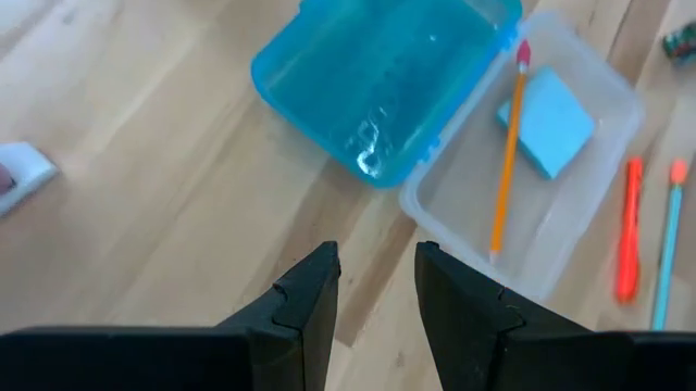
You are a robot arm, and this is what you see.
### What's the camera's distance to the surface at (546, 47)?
I'd estimate 30.5 centimeters.

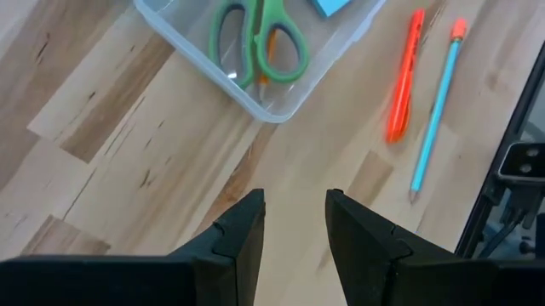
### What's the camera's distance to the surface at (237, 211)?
I'd estimate 8.3 centimeters.

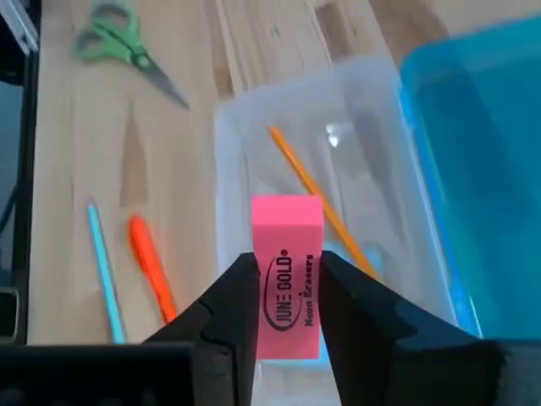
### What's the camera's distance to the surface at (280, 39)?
I'd estimate 33.7 centimeters.

